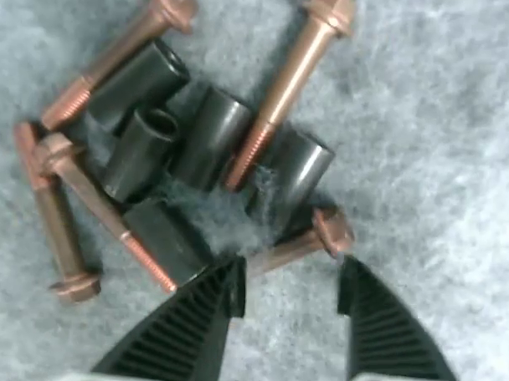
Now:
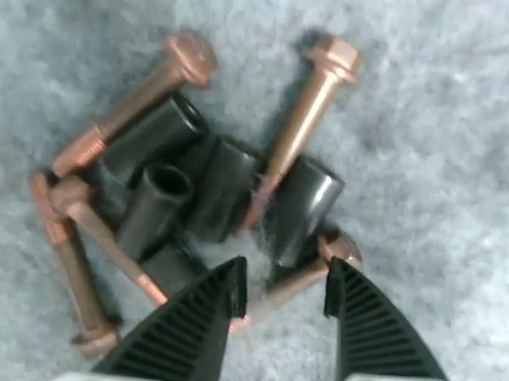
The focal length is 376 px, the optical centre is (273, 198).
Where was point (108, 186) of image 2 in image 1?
[94, 136]
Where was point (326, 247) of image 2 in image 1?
moved
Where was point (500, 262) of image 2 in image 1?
[472, 200]
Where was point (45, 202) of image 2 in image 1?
[31, 149]
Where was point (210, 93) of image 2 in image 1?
[191, 40]
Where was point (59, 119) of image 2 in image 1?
[45, 67]
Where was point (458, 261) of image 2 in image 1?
[432, 201]
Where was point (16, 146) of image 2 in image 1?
[3, 96]
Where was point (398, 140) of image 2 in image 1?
[373, 82]
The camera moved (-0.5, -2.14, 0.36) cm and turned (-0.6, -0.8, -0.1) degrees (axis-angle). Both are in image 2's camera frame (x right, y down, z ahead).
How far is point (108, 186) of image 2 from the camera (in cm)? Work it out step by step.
In image 1: (94, 136)
Lens distortion: small
Without the rotation = (94, 136) rotated by (0.6, 0.8, 0.1) degrees = (100, 132)
Shift in y = 132 - 186 = -54 px
Pixels from centre = 132 - 198 = -66 px
Depth = (focal length * move down - pixels from centre * move ahead) / shift = (376 * (-2.14) - (-66) * 0.36) / (-54) = (-804.64 - (-23.76)) / (-54) = -780.88 / (-54) = 14.5 cm
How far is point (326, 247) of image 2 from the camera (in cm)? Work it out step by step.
In image 1: it moved, so can't triangulate
Depth by eye ≈ 12.8 cm
